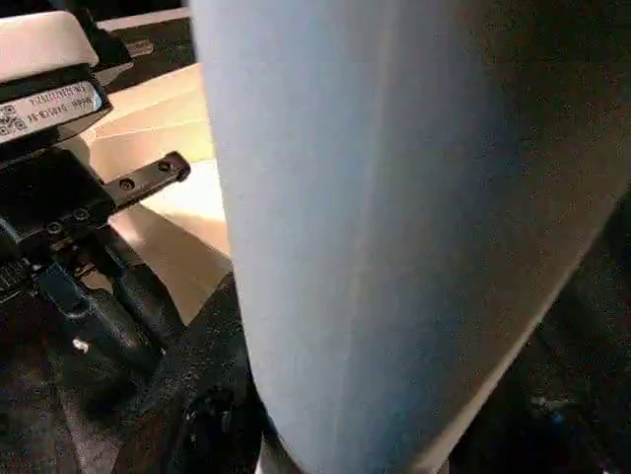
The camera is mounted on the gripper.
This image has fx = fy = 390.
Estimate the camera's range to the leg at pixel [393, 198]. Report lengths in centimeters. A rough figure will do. 4 cm
